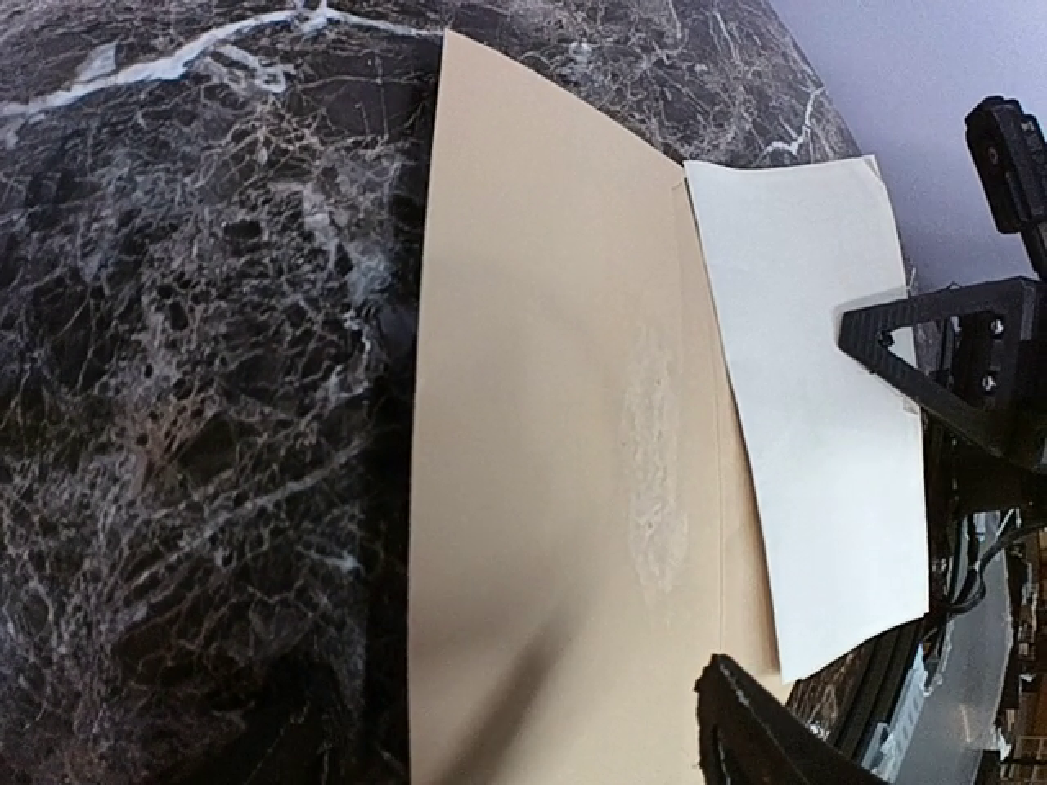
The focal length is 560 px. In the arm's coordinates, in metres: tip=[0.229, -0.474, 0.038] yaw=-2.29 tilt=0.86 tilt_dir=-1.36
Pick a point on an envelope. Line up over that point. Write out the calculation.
Envelope: pixel (586, 556)
Where the gripper would land: (469, 671)
Error right in the image ≈ 0.033 m
Error up in the image ≈ 0.023 m
Image right, in the arm's axes = (cos(yaw), sin(yaw)) = (cos(-2.29), sin(-2.29)) = (-0.659, -0.752)
Image up, in the arm's axes = (-sin(yaw), cos(yaw)) = (0.752, -0.659)
Move = error right × image right + error up × image up = 0.033 × (-0.659, -0.752) + 0.023 × (0.752, -0.659) = (-0.004, -0.040) m
Goal = tip + move = (0.229, -0.474) + (-0.004, -0.040) = (0.225, -0.514) m
Distance to move = √((-0.004)² + (-0.040)²) = 0.040 m
Lined up already (within 0.02 m)? 0.040 ≥ 0.02, so no
